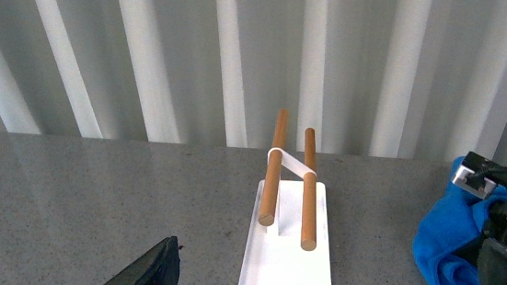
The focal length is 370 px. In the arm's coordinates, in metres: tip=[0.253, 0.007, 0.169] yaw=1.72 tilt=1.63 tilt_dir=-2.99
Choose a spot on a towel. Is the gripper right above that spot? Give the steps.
Towel: at (455, 221)
Going straight down, the gripper lands: below the image
Gap right in the image: about 0.185 m
Gap up in the image: about 0.277 m
Image right, in the arm's axes = (cos(yaw), sin(yaw)) = (cos(1.72), sin(1.72)) = (-0.149, 0.989)
Image up, in the arm's axes = (-sin(yaw), cos(yaw)) = (-0.989, -0.149)
Move = gap right * image right + gap up * image up = 0.185 * (-0.149, 0.989) + 0.277 * (-0.989, -0.149) = (-0.302, 0.142) m
New position = tip + move = (0.253, 0.007) + (-0.302, 0.142) = (-0.049, 0.149) m
Distance to move = sqrt((-0.302)^2 + 0.142^2) = 0.334 m
Lined up (within 0.02 m)? 0.334 >= 0.02, so no
